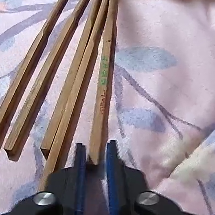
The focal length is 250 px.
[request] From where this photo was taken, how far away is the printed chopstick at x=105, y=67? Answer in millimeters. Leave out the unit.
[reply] 170
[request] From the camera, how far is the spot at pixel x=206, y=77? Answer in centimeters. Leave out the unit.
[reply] 16.0
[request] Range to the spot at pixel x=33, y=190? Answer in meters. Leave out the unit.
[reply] 0.121
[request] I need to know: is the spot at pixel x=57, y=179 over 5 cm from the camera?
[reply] Yes
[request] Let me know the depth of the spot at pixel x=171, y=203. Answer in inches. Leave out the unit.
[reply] 3.0
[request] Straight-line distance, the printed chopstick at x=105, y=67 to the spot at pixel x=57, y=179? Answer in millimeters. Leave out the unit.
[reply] 96
